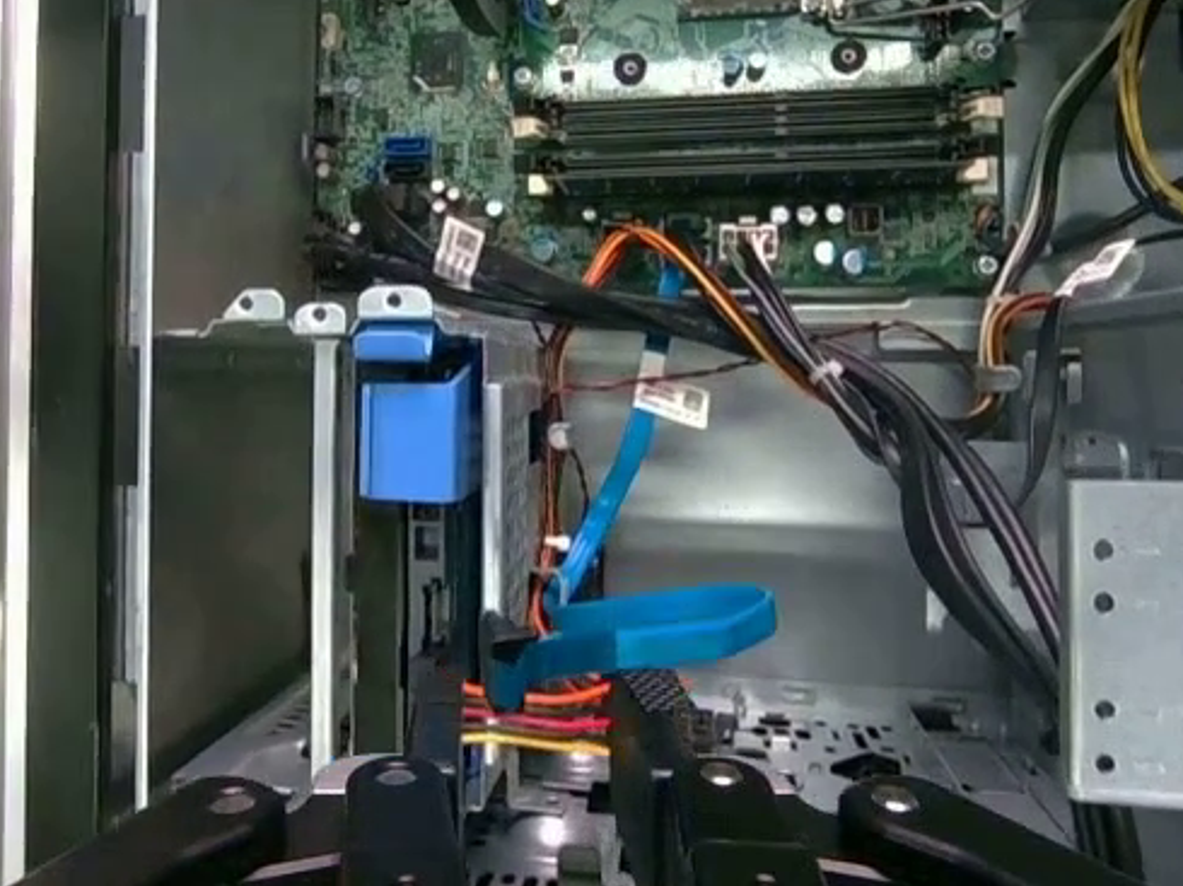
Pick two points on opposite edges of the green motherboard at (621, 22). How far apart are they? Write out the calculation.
Physical size: about 24.2 cm
Opposite edges: (319, 22), (998, 22)
Apparent size = 998 - 319 = 679 px
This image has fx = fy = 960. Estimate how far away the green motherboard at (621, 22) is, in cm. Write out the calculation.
Depth = focal length * physical size / apparent size = 960 * 24.2 / 679 = 34.2 cm
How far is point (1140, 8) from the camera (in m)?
0.299
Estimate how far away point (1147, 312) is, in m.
0.212
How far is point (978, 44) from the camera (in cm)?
32.0
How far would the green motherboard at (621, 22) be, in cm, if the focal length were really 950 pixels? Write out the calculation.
Depth = focal length * physical size / apparent size = 950 * 24.2 / 679 = 33.9 cm
